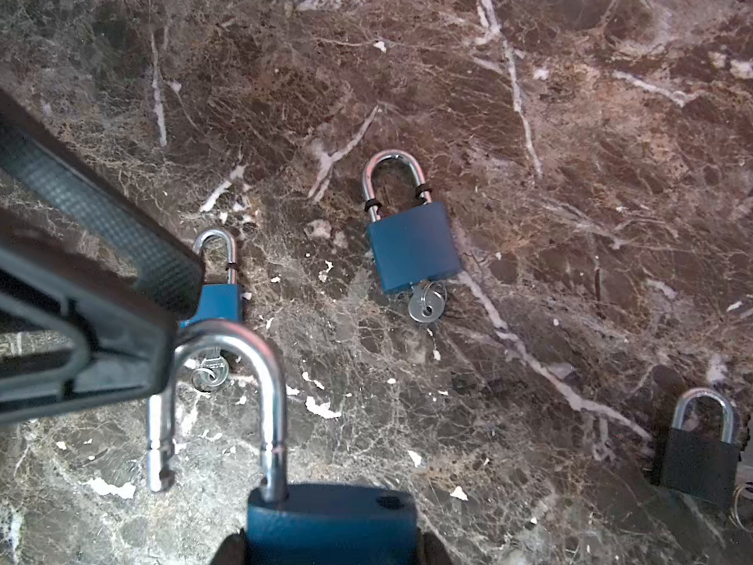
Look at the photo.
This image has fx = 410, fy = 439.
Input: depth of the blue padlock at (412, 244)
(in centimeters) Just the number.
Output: 22.6
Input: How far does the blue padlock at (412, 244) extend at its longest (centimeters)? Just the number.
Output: 10.1
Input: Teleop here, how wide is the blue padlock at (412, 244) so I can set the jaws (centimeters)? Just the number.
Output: 4.4
